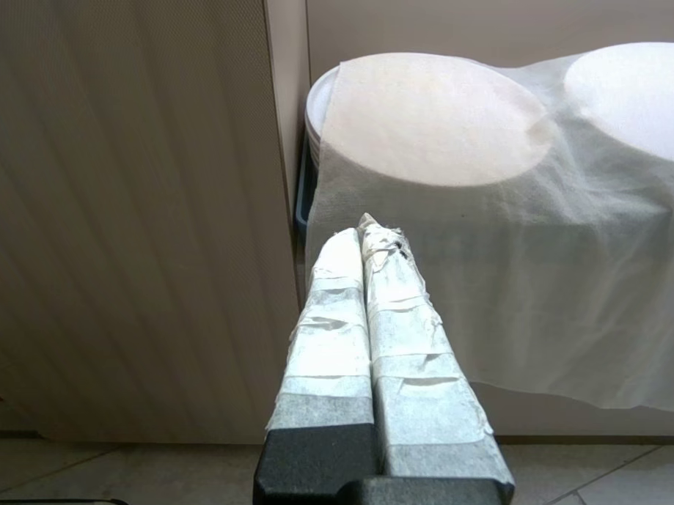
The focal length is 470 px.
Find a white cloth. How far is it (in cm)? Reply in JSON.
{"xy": [602, 250], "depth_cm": 39.8}
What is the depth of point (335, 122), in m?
0.435
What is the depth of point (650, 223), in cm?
39.3
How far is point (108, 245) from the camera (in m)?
0.405
